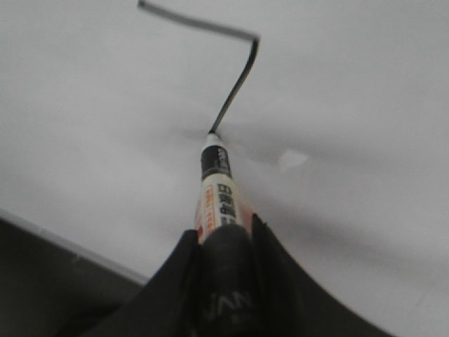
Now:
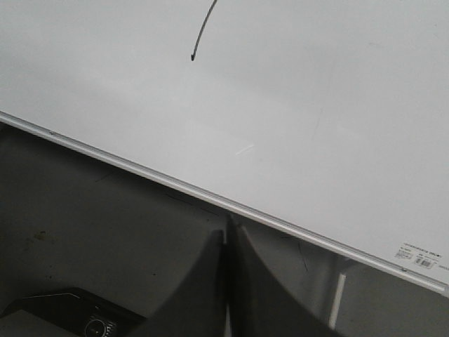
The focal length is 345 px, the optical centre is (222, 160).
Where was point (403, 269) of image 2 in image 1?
out of view
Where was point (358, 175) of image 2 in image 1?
out of view
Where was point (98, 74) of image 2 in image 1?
[67, 189]
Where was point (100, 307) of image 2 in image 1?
out of view
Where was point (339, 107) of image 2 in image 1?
[447, 296]
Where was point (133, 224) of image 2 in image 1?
hidden
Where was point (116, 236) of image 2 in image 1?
hidden
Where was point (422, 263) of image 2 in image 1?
out of view
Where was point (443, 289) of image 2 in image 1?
out of view
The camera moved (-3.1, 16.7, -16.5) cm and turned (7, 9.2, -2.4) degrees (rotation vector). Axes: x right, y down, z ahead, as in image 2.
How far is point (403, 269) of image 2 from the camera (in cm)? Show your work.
Match in image 1: out of view, so can't triangulate
Depth ≈ 44.7 cm
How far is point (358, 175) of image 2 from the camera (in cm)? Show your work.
Match in image 1: out of view, so can't triangulate
Depth ≈ 40.6 cm
